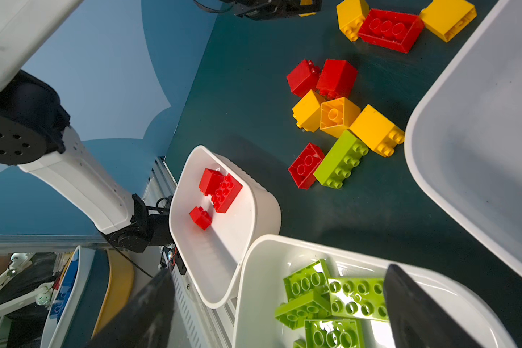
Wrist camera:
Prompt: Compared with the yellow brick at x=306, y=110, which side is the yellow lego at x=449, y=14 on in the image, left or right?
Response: Right.

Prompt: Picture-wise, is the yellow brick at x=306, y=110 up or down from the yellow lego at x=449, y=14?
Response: Down.

